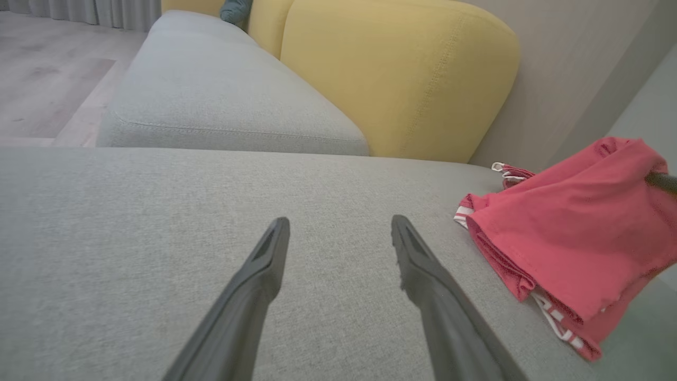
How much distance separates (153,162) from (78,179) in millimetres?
67

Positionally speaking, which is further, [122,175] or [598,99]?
[598,99]

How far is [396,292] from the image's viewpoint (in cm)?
20.6

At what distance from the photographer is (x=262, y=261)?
0.262 feet

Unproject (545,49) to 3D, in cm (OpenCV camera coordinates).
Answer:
(51.2, -37.8, 61.1)

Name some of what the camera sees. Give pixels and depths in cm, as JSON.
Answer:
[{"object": "grey cushion", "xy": [132, 237], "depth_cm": 18.3}, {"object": "folded red garment", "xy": [571, 232], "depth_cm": 24.8}, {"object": "yellow backrest", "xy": [401, 74], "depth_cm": 62.7}]

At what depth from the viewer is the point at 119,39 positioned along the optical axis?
7.148 ft

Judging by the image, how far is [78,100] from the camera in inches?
43.59

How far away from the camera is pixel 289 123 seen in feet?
1.837

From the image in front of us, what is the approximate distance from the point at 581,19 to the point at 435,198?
608mm

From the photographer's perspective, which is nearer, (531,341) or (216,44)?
(531,341)

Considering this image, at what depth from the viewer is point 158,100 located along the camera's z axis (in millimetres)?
467

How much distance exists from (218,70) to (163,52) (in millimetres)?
216

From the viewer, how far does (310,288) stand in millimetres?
188

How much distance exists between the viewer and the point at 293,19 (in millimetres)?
1231

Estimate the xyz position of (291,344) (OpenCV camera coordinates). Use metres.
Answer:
(-0.028, 0.086, 0.154)

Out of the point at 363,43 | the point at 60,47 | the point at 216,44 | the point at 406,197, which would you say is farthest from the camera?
the point at 60,47

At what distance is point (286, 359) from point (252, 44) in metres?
1.586
